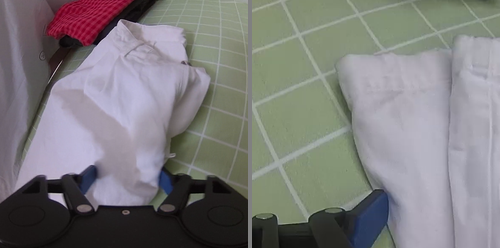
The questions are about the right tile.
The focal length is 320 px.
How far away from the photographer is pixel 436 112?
171 mm

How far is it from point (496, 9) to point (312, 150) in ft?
0.652

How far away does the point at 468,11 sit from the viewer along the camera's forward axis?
0.241 meters

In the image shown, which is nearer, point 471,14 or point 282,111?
point 282,111

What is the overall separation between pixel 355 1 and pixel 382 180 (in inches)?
5.43

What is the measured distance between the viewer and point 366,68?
0.179 meters

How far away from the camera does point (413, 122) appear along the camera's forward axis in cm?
16.7

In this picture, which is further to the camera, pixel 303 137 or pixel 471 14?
pixel 471 14

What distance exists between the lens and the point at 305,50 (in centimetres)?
19.7

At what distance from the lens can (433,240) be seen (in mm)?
145

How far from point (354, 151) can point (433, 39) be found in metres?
0.104

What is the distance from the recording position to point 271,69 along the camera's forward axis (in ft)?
0.617

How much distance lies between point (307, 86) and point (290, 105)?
0.016 meters

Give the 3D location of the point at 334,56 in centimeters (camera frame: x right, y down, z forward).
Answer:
(-2.8, -4.3, 19.9)

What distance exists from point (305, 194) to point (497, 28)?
196 millimetres

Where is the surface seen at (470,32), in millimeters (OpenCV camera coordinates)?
(72, -73, 230)

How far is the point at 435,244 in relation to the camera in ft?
0.473

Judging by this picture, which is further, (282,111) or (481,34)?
(481,34)

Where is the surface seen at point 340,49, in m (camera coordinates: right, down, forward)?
(-0.024, -0.048, 0.202)

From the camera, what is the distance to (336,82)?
0.627 ft
